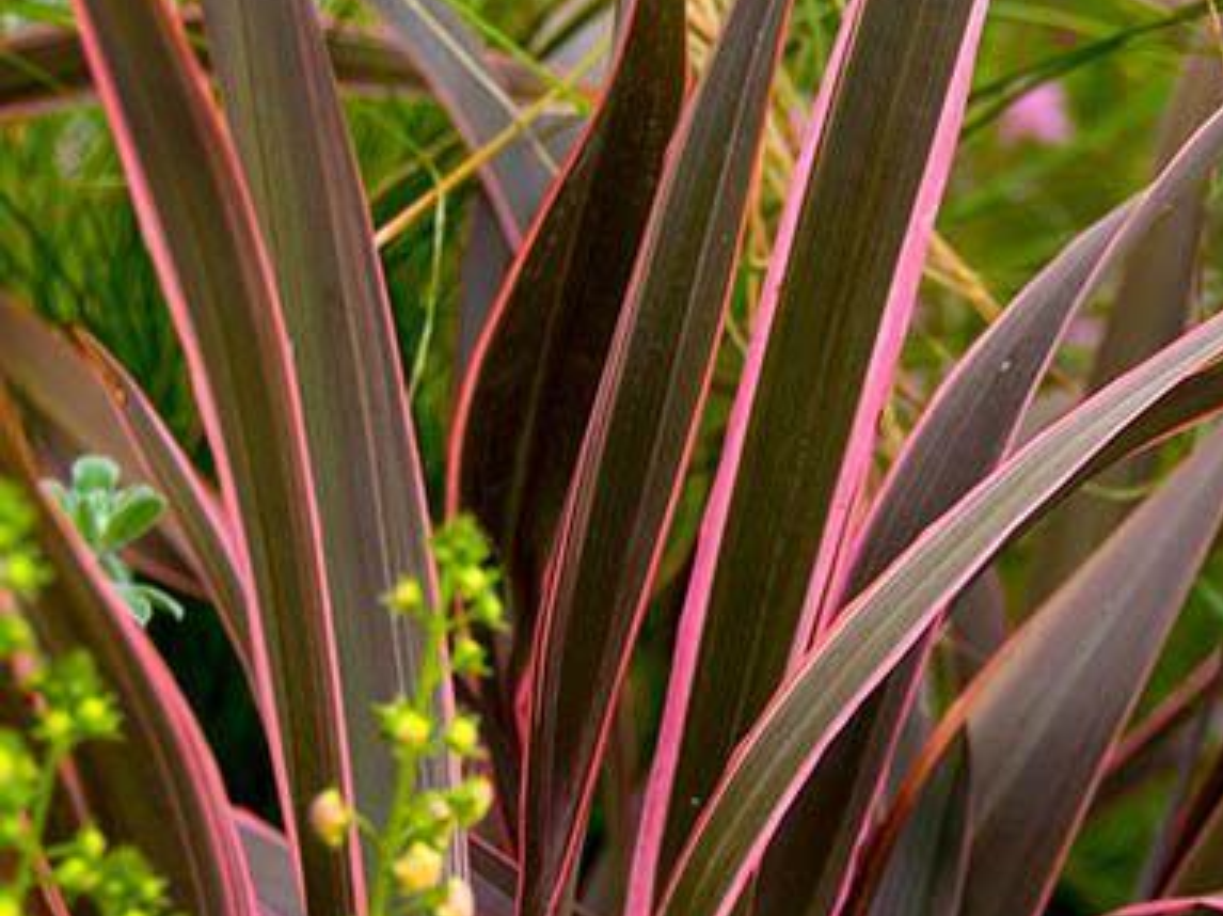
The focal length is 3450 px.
The clump of leaves seen at (116, 530) and the strap-shaped leaf seen at (990, 430): which is further from the camera?
the strap-shaped leaf
How far do you reckon the pink-striped leaf seen at (869, 664) is from the clump of leaves seen at (116, 530)? (in cm) No need to be exact.
26 centimeters
Is point (846, 334) at less than 200 centimeters from the camera?
yep
Determine whether the pink-striped leaf seen at (869, 664) is positioned at a distance of less than 90 centimeters from the camera.
nope
